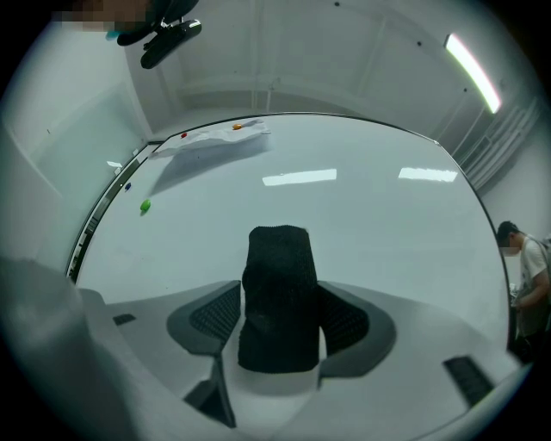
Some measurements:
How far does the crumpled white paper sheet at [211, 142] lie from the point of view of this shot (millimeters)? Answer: The depth is 255 mm.
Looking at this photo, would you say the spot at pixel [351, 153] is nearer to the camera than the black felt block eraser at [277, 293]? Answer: nope
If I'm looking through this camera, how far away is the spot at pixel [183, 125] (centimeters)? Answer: It's about 136.4 cm away.
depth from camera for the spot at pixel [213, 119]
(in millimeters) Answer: 1468 mm or so.
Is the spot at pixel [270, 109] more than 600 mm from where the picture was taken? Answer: yep
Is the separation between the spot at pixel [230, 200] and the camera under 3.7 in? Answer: nope
